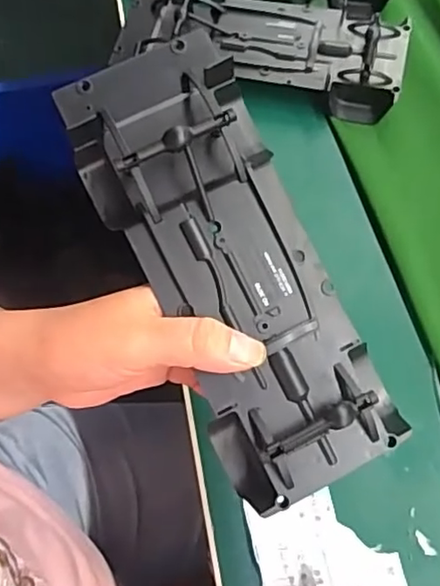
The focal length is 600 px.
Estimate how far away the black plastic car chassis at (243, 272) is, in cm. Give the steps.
Edges: (122, 59), (329, 484)
Physical span ≈ 19.6 cm
Span in the image = √((329 − 122)² + (484 − 59)²) = 473 px
Depth = focal length × physical span / span in the image = 600 × 19.6 / 473 = 24.9 cm
